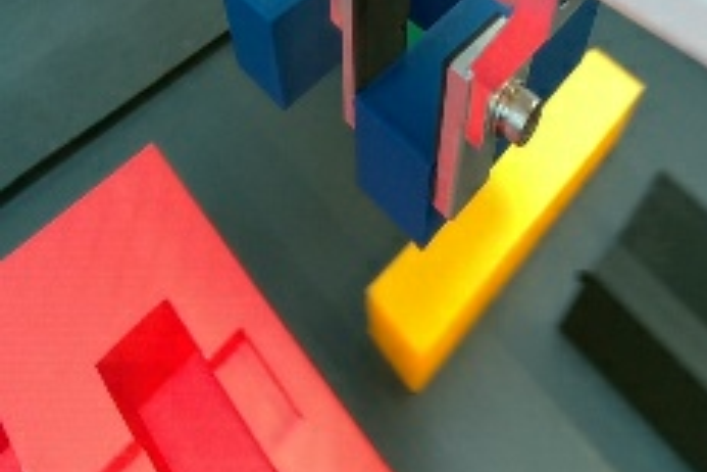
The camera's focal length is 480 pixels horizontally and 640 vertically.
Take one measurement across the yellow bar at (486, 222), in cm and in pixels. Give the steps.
Physical size ~ 20.3 cm
Opposite edges: (384, 353), (613, 61)
Apparent size = sqrt((613 - 384)**2 + (353 - 61)**2) = 371 px
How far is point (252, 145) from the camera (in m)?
0.316
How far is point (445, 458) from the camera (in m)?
0.237
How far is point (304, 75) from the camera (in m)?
0.193
